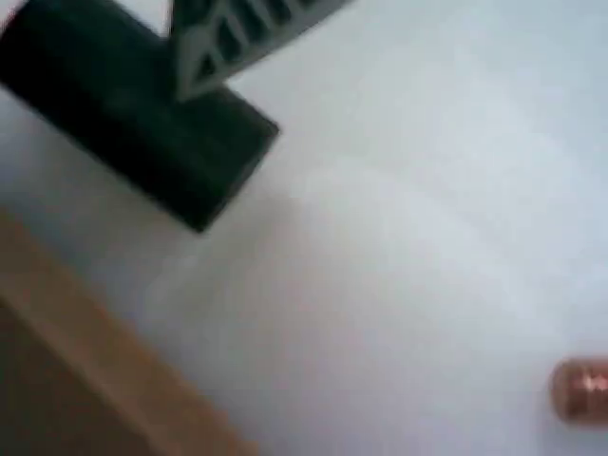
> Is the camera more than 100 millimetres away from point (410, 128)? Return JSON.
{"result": true}
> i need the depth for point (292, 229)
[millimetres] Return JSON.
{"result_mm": 151}
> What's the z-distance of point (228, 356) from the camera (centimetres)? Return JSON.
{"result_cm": 15.2}
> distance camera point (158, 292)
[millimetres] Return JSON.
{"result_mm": 149}
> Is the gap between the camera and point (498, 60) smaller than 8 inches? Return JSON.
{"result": true}
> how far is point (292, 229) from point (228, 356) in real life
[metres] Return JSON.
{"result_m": 0.050}
